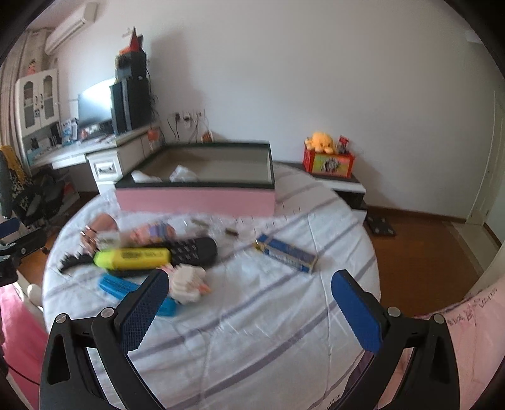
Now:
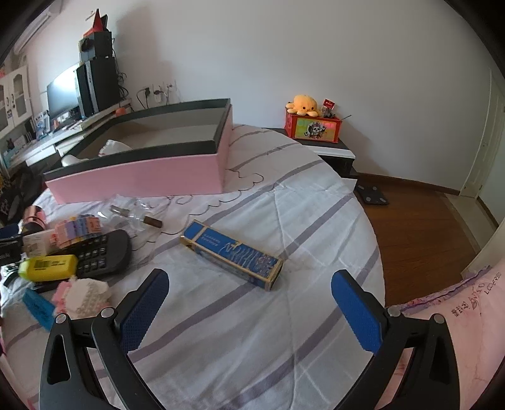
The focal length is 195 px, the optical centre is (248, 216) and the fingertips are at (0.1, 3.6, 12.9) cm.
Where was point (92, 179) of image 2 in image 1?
[164, 196]
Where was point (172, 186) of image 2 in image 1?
[236, 209]
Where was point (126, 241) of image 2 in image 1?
[213, 242]
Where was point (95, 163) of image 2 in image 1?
[168, 184]
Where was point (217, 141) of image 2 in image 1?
[273, 183]
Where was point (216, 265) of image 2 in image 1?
[277, 259]
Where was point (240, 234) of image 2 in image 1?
[292, 242]
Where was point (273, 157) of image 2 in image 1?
[305, 194]
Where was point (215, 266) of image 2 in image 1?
[277, 260]
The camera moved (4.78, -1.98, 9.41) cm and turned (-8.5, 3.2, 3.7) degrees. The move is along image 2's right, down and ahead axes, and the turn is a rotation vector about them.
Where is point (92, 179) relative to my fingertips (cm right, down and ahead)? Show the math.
In image 1: (164, 196)
Lens distortion: too large to triangulate
Depth by eye ≈ 17.6 cm
Right of the camera ≈ -18.7 cm
Down from the camera ≈ -4.4 cm
From the fingertips = (right, down, depth) - fingertips = (-18.7, -4.4, 17.6) - (0.1, 3.6, 12.9) = (-18.8, -8.0, 4.7) cm
Between the fingers? no
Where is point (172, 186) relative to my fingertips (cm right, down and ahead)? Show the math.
In image 1: (236, 209)
Lens distortion: too large to triangulate
Depth by eye ≈ 19.1 cm
Right of the camera ≈ -7.9 cm
Down from the camera ≈ -3.1 cm
From the fingertips = (right, down, depth) - fingertips = (-7.9, -3.1, 19.1) - (0.1, 3.6, 12.9) = (-8.0, -6.7, 6.2) cm
Between the fingers? no
